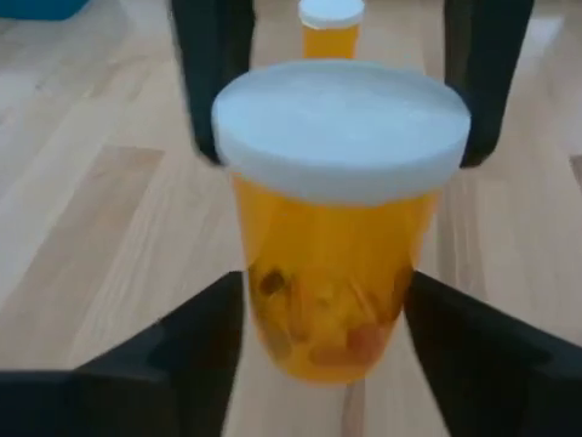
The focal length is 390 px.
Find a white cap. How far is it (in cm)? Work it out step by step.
Position in the image: (342, 131)
Endpoints: (214, 125), (466, 137)
Size in the image = sqrt((466 - 214)^2 + (137 - 125)^2) = 252 px
Real size ≈ 4.4 cm
Depth = focal length * real size / size in the image = 390 * 4.4 / 252 = 6.8 cm
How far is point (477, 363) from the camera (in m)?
0.072
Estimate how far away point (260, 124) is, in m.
0.068
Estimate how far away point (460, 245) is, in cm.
22.8
